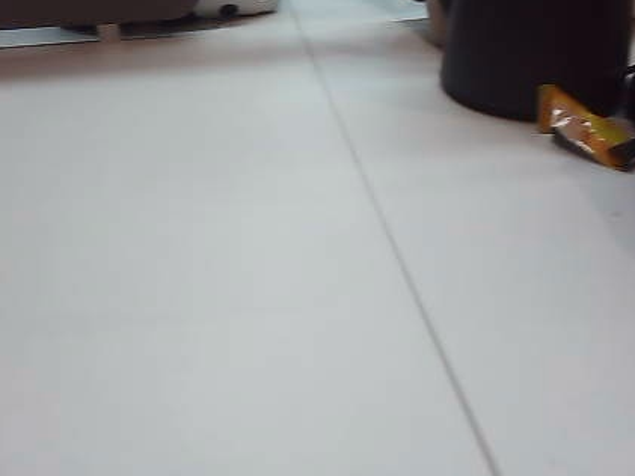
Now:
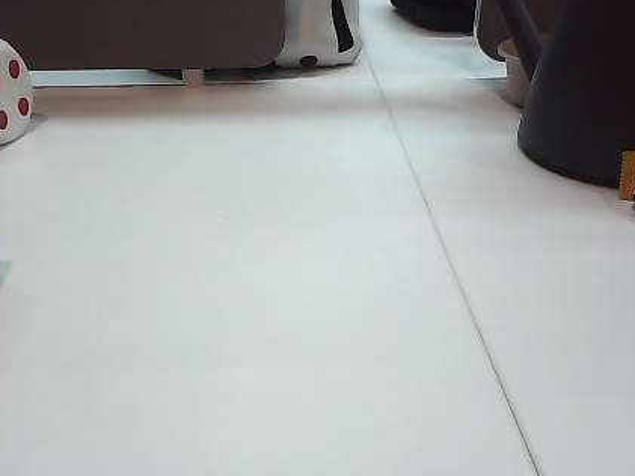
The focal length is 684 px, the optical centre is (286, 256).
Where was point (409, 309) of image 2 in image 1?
[338, 254]
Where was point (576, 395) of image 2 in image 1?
[501, 324]
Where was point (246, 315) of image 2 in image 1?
[175, 272]
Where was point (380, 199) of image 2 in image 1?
[307, 147]
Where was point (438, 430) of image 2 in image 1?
[369, 368]
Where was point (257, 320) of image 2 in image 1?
[186, 276]
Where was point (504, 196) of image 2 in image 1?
[428, 137]
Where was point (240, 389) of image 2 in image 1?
[172, 346]
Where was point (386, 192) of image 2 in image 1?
[313, 139]
